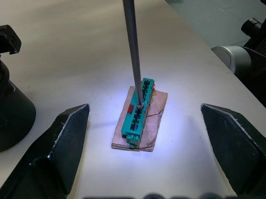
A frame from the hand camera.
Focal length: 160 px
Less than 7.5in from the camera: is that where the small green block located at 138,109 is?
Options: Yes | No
Yes
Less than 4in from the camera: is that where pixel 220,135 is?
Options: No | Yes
Yes
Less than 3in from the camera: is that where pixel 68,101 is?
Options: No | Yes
No
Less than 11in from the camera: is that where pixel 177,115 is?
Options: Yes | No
Yes
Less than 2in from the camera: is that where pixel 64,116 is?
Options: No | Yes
No
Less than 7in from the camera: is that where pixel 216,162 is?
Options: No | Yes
Yes
